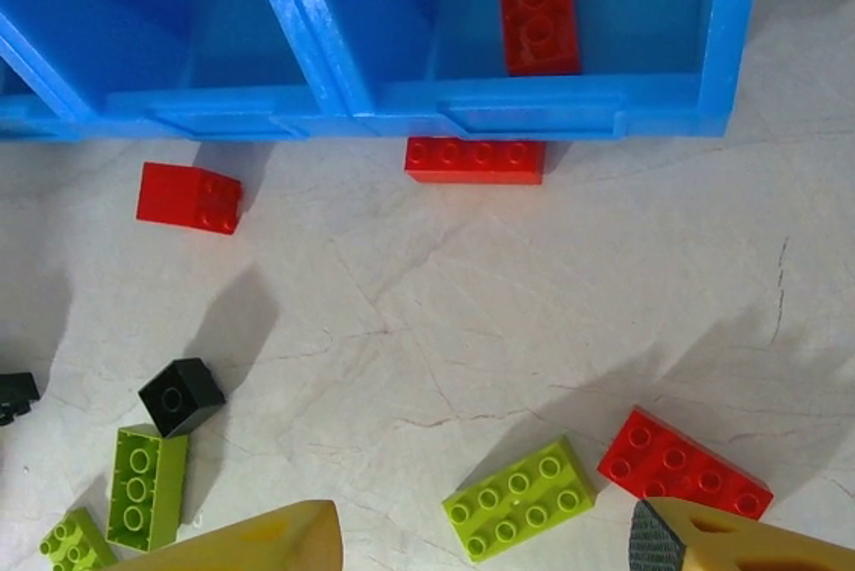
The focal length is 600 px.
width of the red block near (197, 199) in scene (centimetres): 3
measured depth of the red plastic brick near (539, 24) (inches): 10
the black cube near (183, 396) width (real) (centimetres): 4
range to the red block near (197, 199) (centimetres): 31
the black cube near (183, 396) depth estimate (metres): 0.31
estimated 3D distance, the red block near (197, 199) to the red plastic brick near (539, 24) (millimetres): 191
